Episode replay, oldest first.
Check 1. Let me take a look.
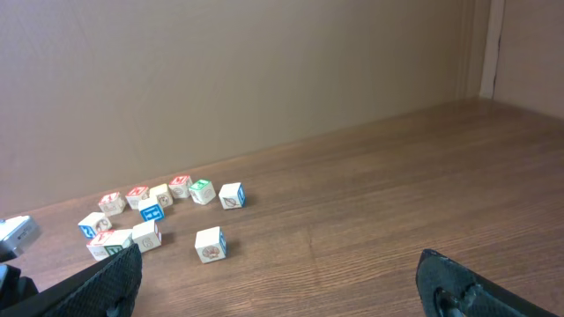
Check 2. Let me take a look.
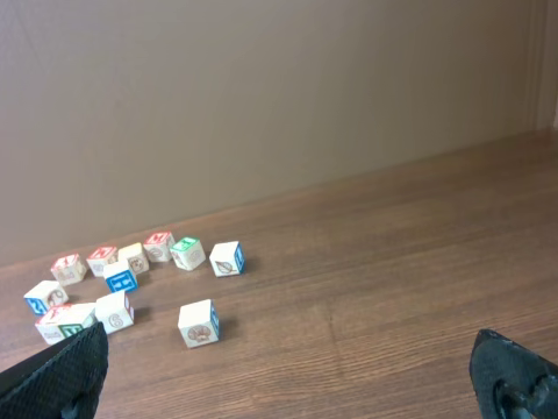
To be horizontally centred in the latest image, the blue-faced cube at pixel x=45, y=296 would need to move right.
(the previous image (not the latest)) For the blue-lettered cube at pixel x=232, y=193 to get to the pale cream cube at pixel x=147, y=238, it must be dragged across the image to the left.
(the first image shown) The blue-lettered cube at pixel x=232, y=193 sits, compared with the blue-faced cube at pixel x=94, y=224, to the right in the photo.
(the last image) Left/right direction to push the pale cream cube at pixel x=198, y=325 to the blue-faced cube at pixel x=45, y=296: left.
